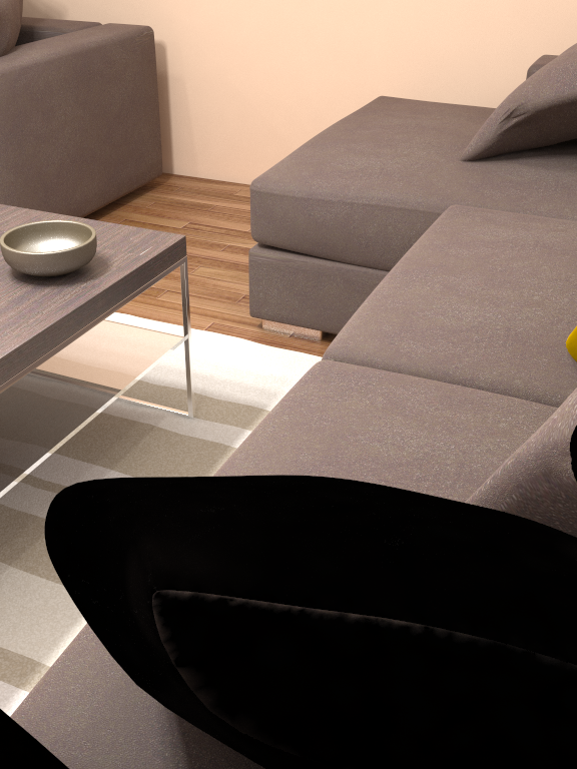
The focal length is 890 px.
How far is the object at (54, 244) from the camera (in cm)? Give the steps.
Endpoints: (1, 252), (97, 244)
Real size ≈ 22.4 cm
Size in the image = √((97 - 1)² + (252 - 244)²) = 96 px
Distance from the camera = focal length · real size / size in the image = 890 · 22.4 / 96 = 207.7 cm
